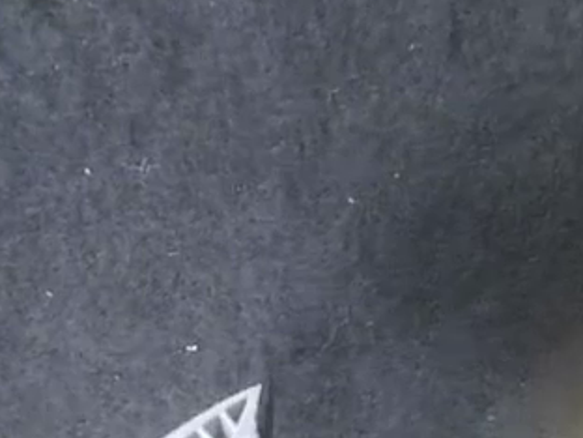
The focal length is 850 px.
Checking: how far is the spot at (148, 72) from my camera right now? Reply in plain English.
Around 164 millimeters.
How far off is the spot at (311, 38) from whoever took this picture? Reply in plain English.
Roughly 157 millimeters from the viewpoint.
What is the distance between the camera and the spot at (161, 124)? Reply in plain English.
Around 163 millimeters.
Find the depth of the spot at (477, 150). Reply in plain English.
152 millimeters.
